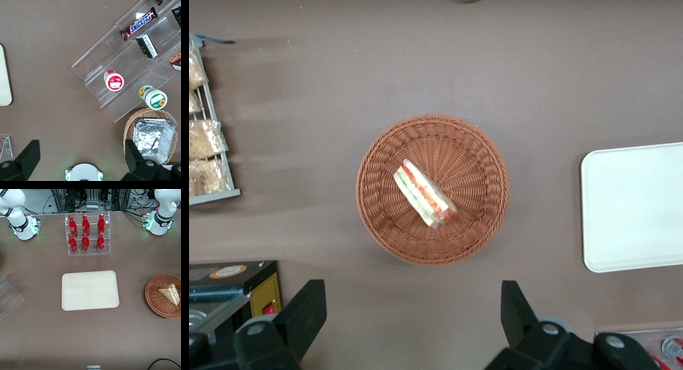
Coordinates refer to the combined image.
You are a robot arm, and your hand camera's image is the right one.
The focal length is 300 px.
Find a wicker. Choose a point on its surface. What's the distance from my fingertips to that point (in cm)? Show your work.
Where the fingertips would meet: at (415, 285), depth ≈ 16.3 cm
Wicker: at (475, 150), depth ≈ 59.3 cm
Forward = object depth − fingertip depth = 59.3 − 16.3 = 43.0 cm
Right of the fingertips ≈ 8.5 cm
Down from the fingertips ≈ -12.9 cm
Total distance = √(forward² + right² + down²) = √(43.0² + 8.5² + (-12.9)²) = 45.7 cm
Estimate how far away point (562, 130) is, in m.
0.62
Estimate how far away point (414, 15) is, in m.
0.59
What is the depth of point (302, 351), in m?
0.12
